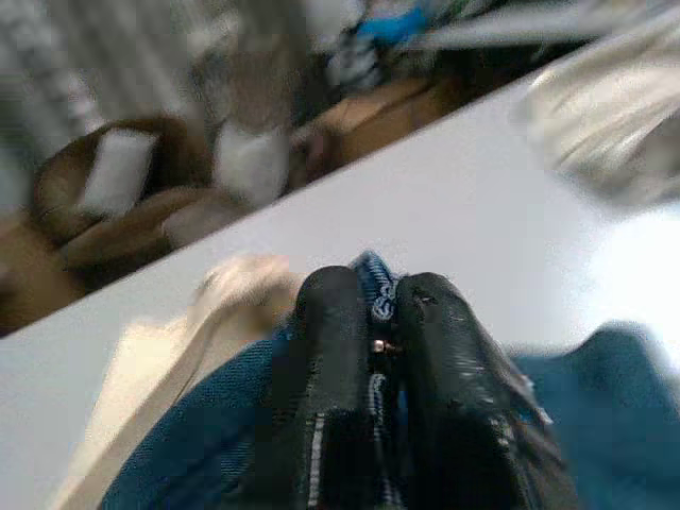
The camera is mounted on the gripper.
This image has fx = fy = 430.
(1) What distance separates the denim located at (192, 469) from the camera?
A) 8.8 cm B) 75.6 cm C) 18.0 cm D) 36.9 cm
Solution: A
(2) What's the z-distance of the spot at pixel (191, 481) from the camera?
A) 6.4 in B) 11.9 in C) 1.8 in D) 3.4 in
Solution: D
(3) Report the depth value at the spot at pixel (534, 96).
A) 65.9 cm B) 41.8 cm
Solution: A
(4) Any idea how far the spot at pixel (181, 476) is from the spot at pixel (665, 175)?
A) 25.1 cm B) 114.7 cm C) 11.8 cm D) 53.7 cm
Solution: D
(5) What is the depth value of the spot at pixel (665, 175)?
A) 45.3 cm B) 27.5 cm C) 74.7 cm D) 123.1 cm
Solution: A
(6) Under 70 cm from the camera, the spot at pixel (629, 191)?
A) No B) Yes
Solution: B
